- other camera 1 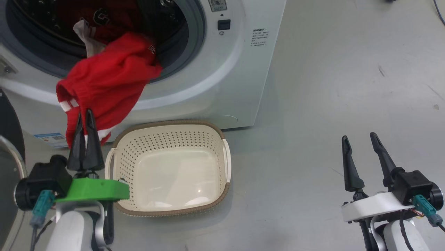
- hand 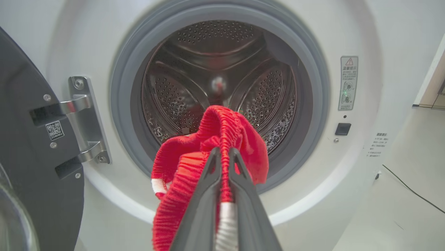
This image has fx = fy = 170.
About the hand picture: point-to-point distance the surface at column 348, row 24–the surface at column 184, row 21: 209 millimetres
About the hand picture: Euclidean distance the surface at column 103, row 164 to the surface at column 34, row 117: 130 millimetres
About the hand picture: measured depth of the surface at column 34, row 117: 170 millimetres
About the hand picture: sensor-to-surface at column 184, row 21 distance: 213 millimetres
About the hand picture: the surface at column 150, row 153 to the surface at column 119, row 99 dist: 99 millimetres
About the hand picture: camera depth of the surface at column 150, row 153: 289 millimetres
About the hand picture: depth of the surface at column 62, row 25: 186 millimetres
